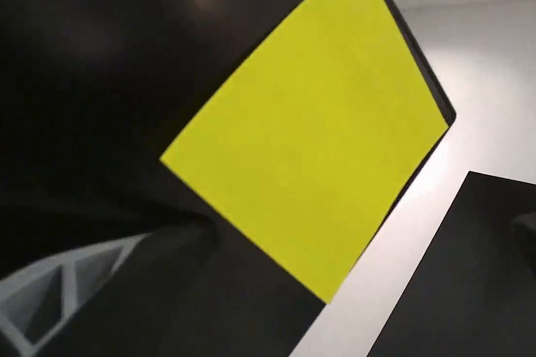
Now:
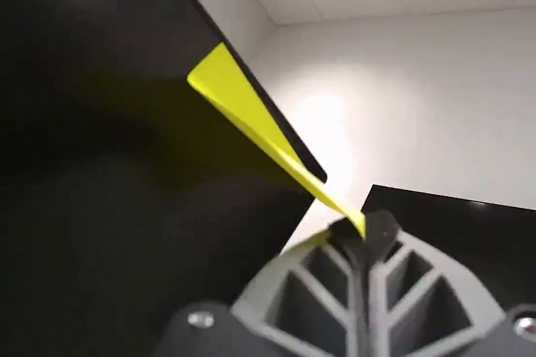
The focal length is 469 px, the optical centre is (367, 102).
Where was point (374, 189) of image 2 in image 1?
[470, 176]
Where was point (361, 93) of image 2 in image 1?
[459, 80]
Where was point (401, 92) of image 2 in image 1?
[500, 79]
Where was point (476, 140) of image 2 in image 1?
out of view
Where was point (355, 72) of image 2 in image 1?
[453, 58]
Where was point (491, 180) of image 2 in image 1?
out of view
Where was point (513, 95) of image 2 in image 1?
out of view
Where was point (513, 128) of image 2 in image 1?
out of view
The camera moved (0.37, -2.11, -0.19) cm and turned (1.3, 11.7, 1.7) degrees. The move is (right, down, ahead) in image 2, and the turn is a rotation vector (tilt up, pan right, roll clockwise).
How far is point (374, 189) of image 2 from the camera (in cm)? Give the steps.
Match in image 1: (470, 176)
Lens distortion: small
Without the rotation = (470, 176) rotated by (-1.3, -11.7, -1.7) degrees = (375, 183)
Parallax in y = 183 - 189 = -6 px, too small to triangulate
Depth ≈ 165.3 cm
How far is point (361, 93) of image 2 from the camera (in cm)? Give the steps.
Match in image 1: (459, 80)
Lens distortion: small
Without the rotation = (459, 80) rotated by (-1.3, -11.7, -1.7) degrees = (362, 90)
Parallax in y = 90 - 93 = -3 px, too small to triangulate
Depth ≈ 229.9 cm
